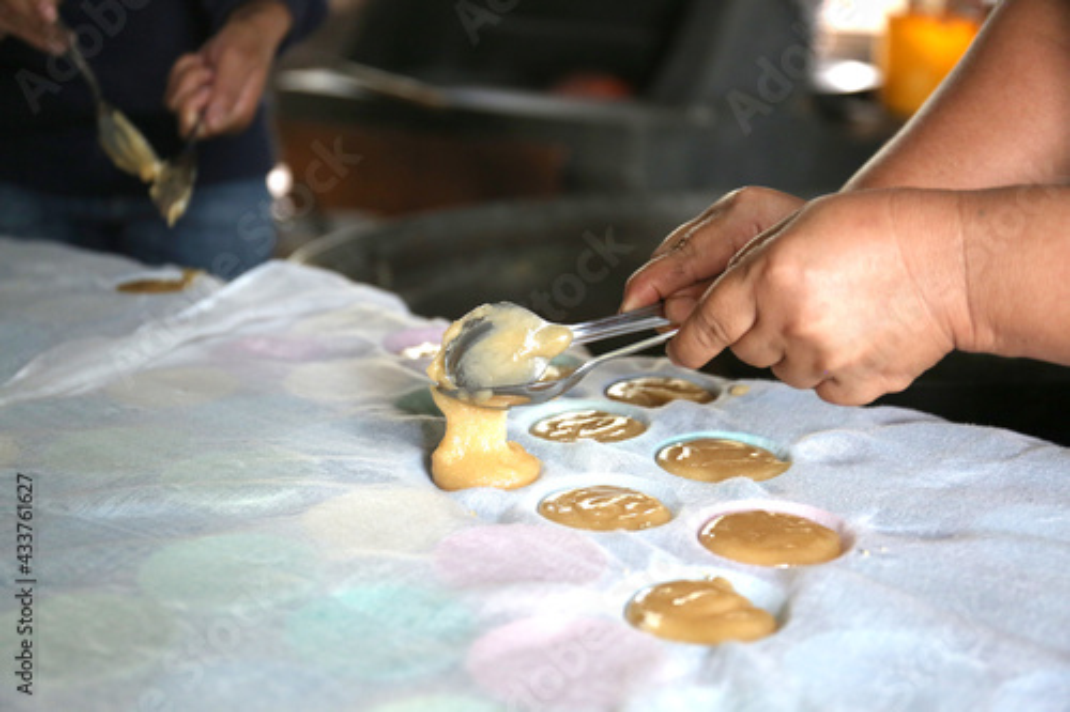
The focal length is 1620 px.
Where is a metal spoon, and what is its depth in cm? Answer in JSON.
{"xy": [548, 385], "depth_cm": 95.4}
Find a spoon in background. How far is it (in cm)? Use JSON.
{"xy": [114, 125], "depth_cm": 130.8}
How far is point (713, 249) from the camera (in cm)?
103.5
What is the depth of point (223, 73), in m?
1.309
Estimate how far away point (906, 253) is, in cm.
87.7
